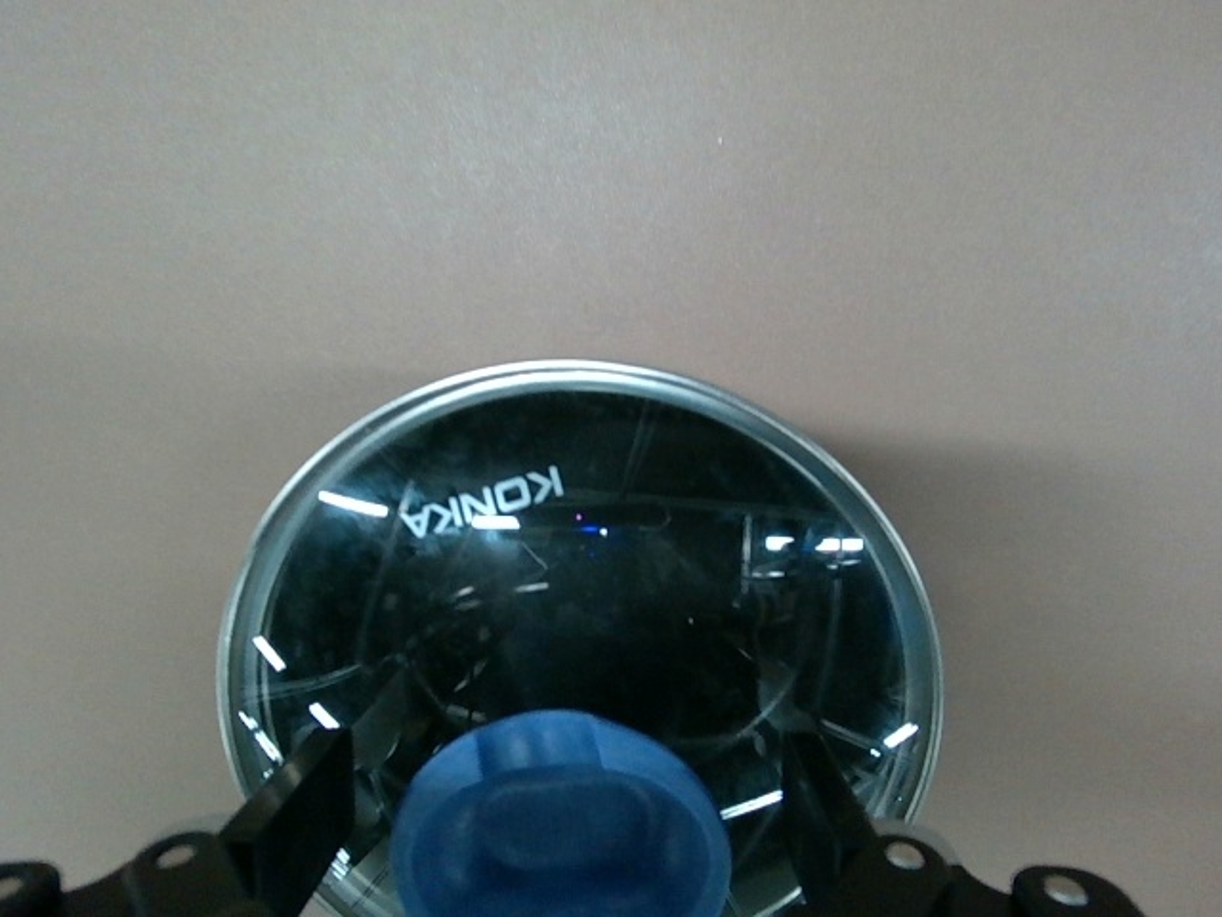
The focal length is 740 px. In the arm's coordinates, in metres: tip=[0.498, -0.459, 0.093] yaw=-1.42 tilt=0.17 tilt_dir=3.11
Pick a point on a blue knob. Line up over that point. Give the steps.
Blue knob: pixel (562, 818)
Where the gripper would land: (570, 746)
Offset right in the image ≈ 0.002 m
Offset up in the image ≈ 0.004 m
Image right, in the arm's axes = (cos(yaw), sin(yaw)) = (cos(-1.42), sin(-1.42)) = (0.150, -0.989)
Image up, in the arm's axes = (-sin(yaw), cos(yaw)) = (0.989, 0.150)
Move = offset right · image right + offset up · image up = 0.002 · (0.150, -0.989) + 0.004 · (0.989, 0.150) = (0.004, -0.001) m
Target = tip + move = (0.498, -0.459) + (0.004, -0.001) = (0.502, -0.460) m
Length of the move = √(0.004² + (-0.001)²) = 0.004 m
Lined up already (within 0.02 m)? 0.004 < 0.02, so yes
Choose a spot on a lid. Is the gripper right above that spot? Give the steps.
Lid: pixel (583, 631)
Where the gripper would land: (570, 746)
Offset right in the image ≈ 0.002 m
Offset up in the image ≈ 0.018 m
Image right, in the arm's axes = (cos(yaw), sin(yaw)) = (cos(-1.42), sin(-1.42)) = (0.150, -0.989)
Image up, in the arm's axes = (-sin(yaw), cos(yaw)) = (0.989, 0.150)
Move = offset right · image right + offset up · image up = 0.002 · (0.150, -0.989) + 0.018 · (0.989, 0.150) = (0.018, 0.001) m
Target = tip + move = (0.498, -0.459) + (0.018, 0.001) = (0.516, -0.458) m
Length of the move = √(0.018² + 0.001²) = 0.018 m
Lined up (within 0.02 m)? 0.018 < 0.02, so yes
